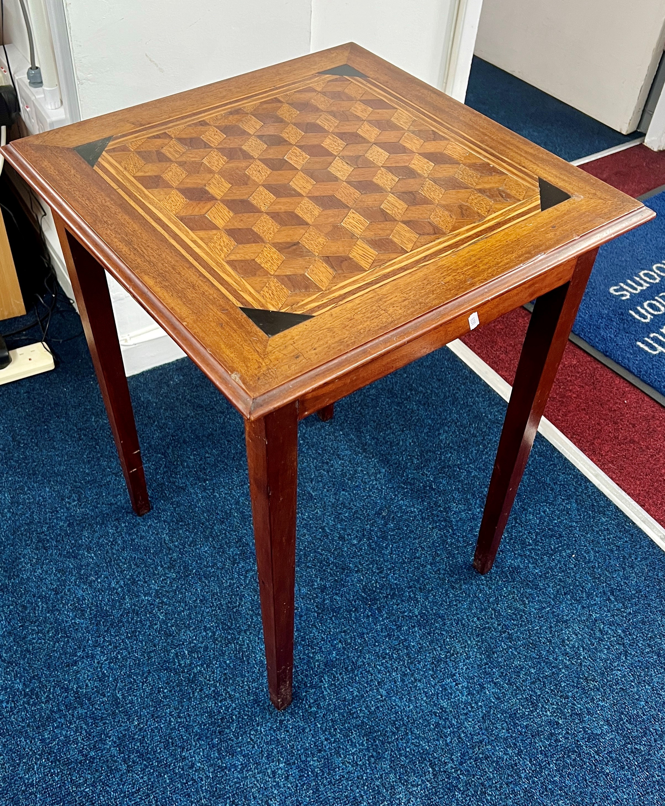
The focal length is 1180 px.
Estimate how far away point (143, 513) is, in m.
2.08
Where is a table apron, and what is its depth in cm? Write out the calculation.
Location: (431, 340)
Endpoints: (298, 410), (574, 265)
Apparent size = √((574 - 298)² + (410 - 265)²) = 312 px
Physical size ≈ 38.6 cm
Distance = focal length · physical size / apparent size = 1180 · 38.6 / 312 = 146.0 cm
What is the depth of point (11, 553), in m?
2.00
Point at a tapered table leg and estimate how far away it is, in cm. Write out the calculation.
Location: (529, 404)
Endpoints: (478, 570), (580, 256)
Apparent size = √((580 - 478)² + (570 - 256)²) = 330 px
Physical size ≈ 48.3 cm
Distance = focal length · physical size / apparent size = 1180 · 48.3 / 330 = 172.7 cm
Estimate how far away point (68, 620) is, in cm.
190.9
